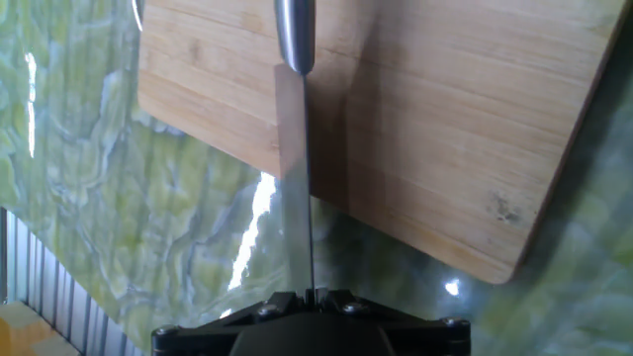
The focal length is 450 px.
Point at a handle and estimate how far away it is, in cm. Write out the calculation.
Position in the image: (300, 25)
Edges: (279, 37), (315, 37)
Span in pixels = 315 − 279 = 36 px
Physical span ≈ 1.7 cm
Depth = focal length × physical span / span in pixels = 450 × 1.7 / 36 = 21.2 cm
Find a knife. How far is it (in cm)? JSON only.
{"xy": [302, 63], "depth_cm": 21.2}
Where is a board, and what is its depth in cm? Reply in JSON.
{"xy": [451, 79], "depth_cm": 23.9}
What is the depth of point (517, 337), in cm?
26.3
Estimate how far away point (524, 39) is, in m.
0.215
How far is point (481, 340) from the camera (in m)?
0.276
